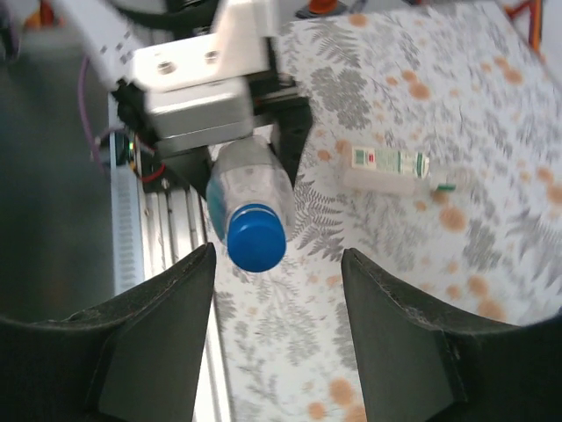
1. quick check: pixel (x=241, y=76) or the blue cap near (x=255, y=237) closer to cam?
Pixel (x=241, y=76) sits closer.
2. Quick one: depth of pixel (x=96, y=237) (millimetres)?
506 mm.
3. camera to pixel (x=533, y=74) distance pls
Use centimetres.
Roughly 68.4 cm.
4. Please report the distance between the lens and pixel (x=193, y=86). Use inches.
I'd estimate 5.6 in.
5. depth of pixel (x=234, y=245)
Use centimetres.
17.4 cm.
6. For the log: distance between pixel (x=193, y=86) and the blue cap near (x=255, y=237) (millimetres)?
Estimated: 76 mm.
